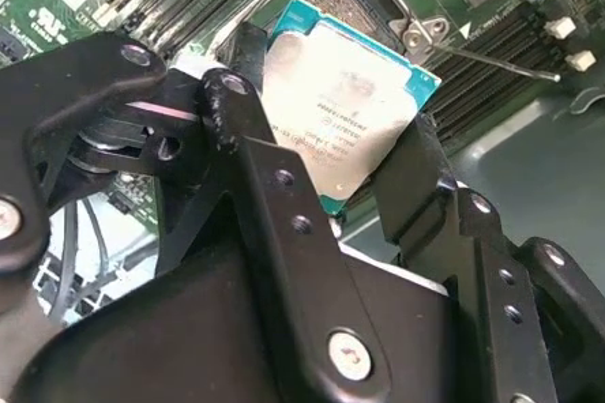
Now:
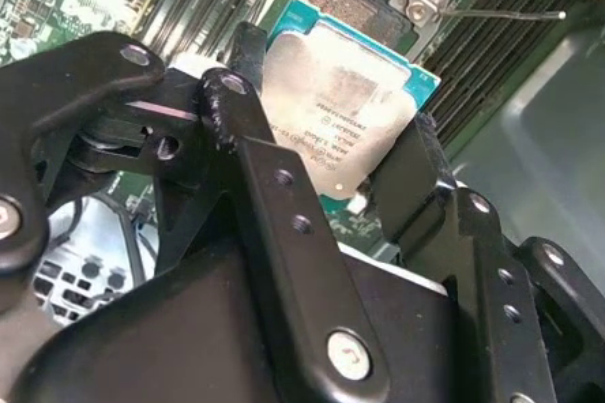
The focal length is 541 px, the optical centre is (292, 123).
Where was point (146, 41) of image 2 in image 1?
out of view
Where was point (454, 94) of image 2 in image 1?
hidden
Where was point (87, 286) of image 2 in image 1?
hidden
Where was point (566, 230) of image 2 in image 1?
hidden
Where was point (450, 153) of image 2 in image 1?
hidden
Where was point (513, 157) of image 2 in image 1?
hidden
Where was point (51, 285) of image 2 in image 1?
out of view
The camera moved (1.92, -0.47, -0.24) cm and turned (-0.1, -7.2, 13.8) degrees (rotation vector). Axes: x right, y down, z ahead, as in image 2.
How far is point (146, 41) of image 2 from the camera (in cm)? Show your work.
Same point in image 1: out of view, so can't triangulate
Depth by eye ≈ 25.2 cm
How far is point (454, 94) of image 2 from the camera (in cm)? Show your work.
Same point in image 1: hidden, so can't triangulate
Depth by eye ≈ 26.6 cm
